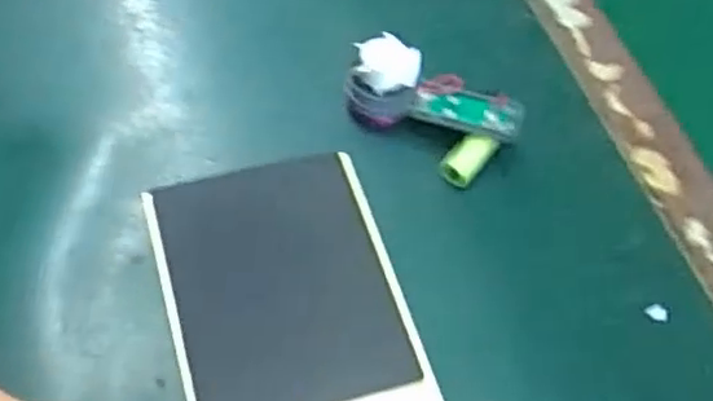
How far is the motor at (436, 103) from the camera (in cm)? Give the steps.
Opposite edges: (353, 45), (517, 136)
Actual size ~ 9.9 cm
Size in pixels = sqrt((517 - 353)**2 + (136 - 45)**2) = 188 px
Focal length ~ 800 px
Distance from the camera = focal length * actual size / size in pixels = 800 * 9.9 / 188 = 42.1 cm
